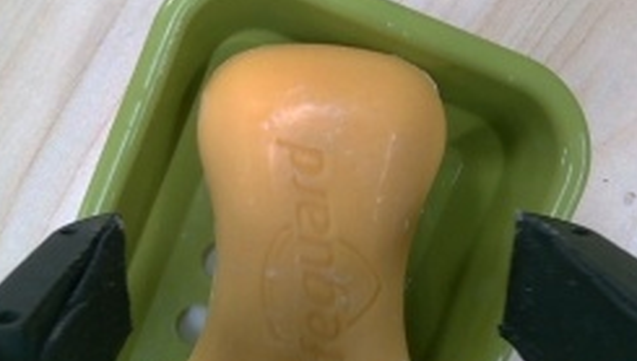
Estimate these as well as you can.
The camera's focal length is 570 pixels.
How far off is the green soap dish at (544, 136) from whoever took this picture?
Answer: Somewhere near 0.12 m.
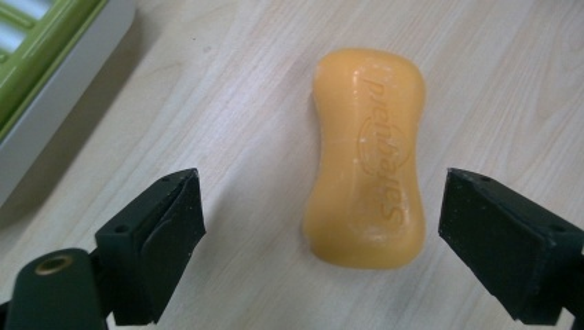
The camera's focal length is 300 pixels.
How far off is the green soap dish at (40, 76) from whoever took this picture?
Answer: Somewhere near 0.10 m.
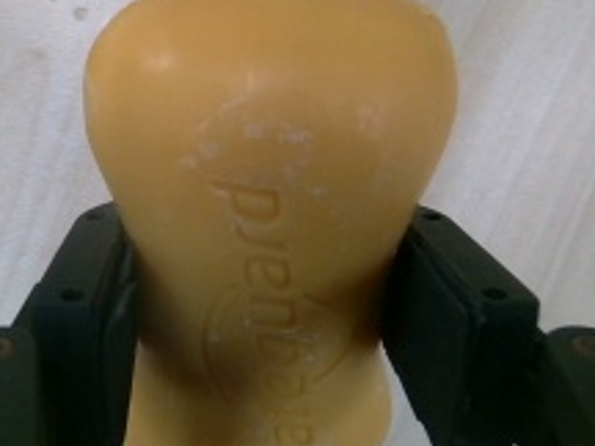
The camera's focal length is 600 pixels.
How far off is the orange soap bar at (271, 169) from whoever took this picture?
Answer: Somewhere near 0.07 m.
